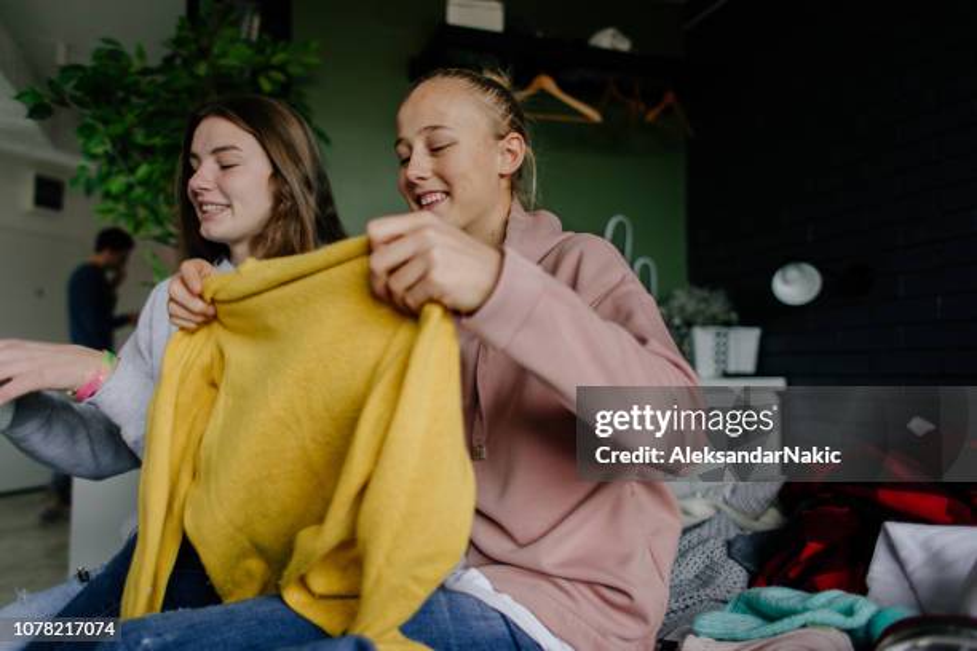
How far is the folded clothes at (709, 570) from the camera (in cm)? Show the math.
Opposite edges: (706, 520), (681, 639)
Physical span ≈ 28.8 cm
Apparent span = sqrt((706 - 681)^2 + (639 - 520)^2) = 122 px
Focal length ≈ 740 px
Distance = focal length * physical span / apparent span = 740 * 28.8 / 122 = 174.7 cm
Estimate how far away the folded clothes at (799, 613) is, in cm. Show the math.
Opposite edges: (703, 613), (909, 616)
Physical span ≈ 35.5 cm
Apparent span = sqrt((909 - 703)^2 + (616 - 613)^2) = 206 px
Distance = focal length * physical span / apparent span = 740 * 35.5 / 206 = 127.5 cm
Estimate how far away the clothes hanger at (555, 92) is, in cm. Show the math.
Opposite edges: (535, 76), (600, 123)
Physical span ≈ 34.5 cm
Apparent span = sqrt((600 - 535)^2 + (123 - 76)^2) = 80 px
Distance = focal length * physical span / apparent span = 740 * 34.5 / 80 = 319.1 cm
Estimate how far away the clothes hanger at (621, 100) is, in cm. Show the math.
Opposite edges: (601, 107), (648, 108)
Physical span ≈ 22.2 cm
Apparent span = sqrt((648 - 601)^2 + (108 - 107)^2) = 47 px
Distance = focal length * physical span / apparent span = 740 * 22.2 / 47 = 349.5 cm
